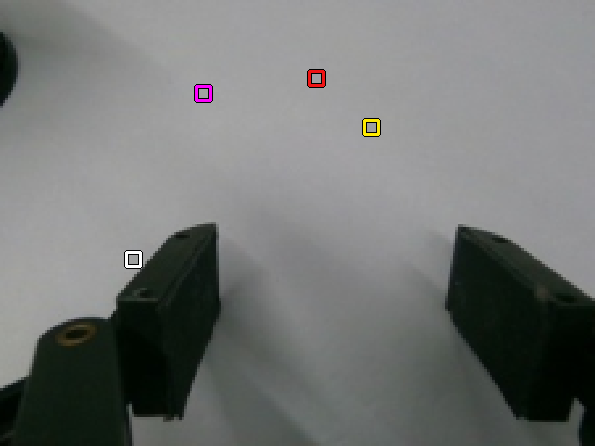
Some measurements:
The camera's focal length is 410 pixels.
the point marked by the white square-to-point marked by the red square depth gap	3.9 centimeters
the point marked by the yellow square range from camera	13.8 centimeters
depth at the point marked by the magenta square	14.6 centimeters
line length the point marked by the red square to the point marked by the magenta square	4.2 centimeters
